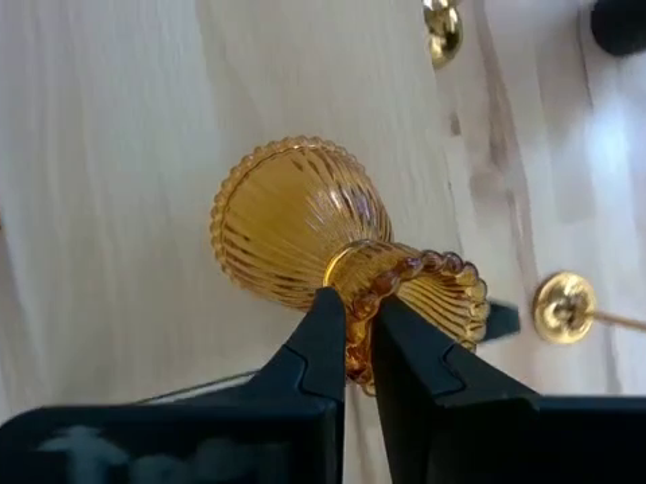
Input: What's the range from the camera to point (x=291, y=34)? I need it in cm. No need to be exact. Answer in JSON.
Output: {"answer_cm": 20}
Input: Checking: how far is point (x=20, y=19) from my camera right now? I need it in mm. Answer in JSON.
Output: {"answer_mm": 169}
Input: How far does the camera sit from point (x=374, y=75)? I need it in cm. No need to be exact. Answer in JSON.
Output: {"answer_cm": 21}
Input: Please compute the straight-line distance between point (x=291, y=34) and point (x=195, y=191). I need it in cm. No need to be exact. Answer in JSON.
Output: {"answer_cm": 8}
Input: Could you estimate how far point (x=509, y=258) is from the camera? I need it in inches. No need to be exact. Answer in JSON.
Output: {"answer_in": 16}
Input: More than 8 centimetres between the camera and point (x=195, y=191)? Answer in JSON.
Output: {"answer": true}
